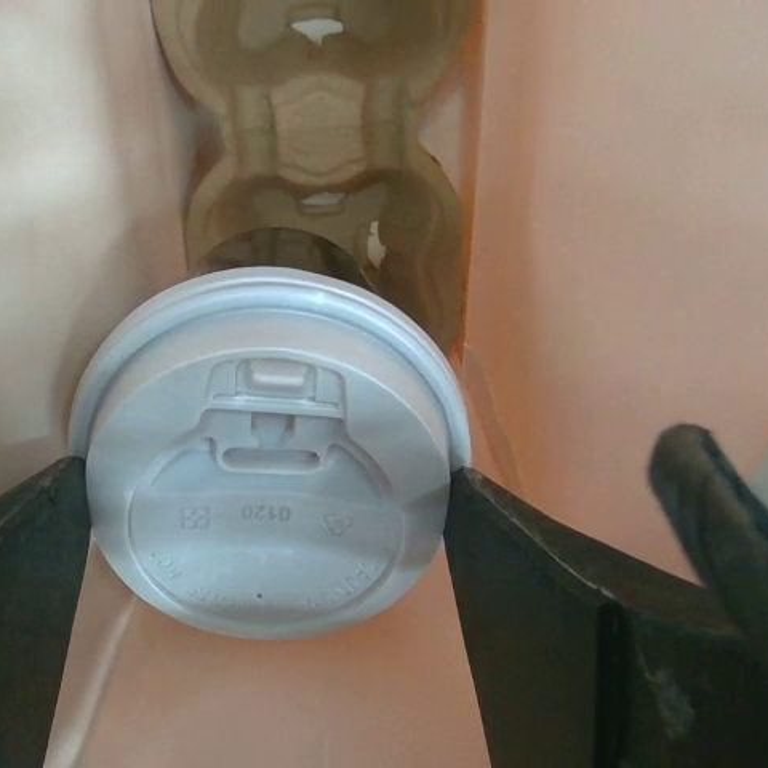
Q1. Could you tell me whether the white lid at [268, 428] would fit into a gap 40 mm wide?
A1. no

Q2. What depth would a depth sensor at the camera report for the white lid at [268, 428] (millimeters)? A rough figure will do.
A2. 136 mm, roughly.

